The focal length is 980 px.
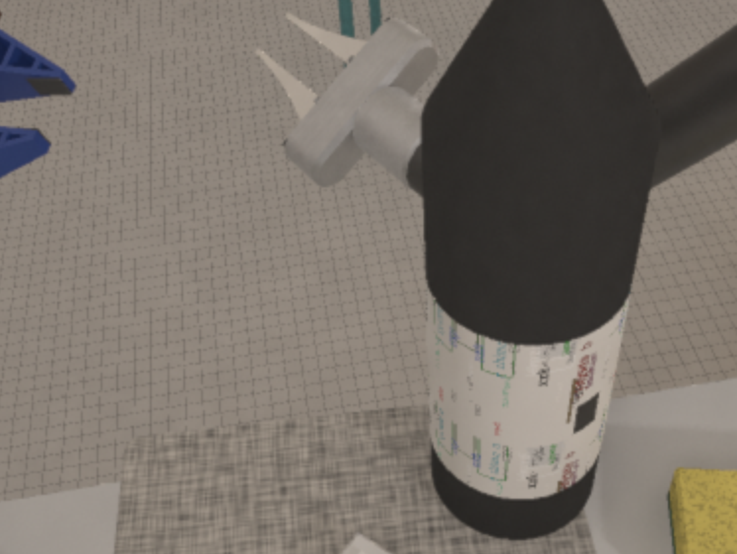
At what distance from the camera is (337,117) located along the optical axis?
0.616 m

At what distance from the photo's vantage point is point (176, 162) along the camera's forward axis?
2.138 meters

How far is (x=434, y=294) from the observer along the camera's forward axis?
0.406 m

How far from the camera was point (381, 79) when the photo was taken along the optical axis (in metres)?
0.609

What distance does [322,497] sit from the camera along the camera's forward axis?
52.4cm

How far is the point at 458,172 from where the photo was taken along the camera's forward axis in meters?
0.343
